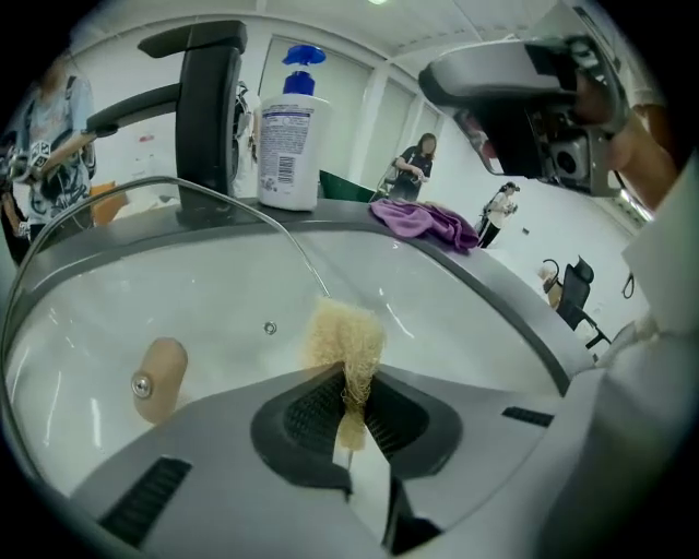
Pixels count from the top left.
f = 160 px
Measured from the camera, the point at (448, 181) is 136.5 inches away.
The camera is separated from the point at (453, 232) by 8.4 inches.
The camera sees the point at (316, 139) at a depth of 4.9 inches.
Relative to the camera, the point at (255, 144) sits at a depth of 48.2 inches.
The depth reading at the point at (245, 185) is 55.4 inches.
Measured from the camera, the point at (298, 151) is 4.9 inches away.
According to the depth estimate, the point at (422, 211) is 9.0 inches from the camera.
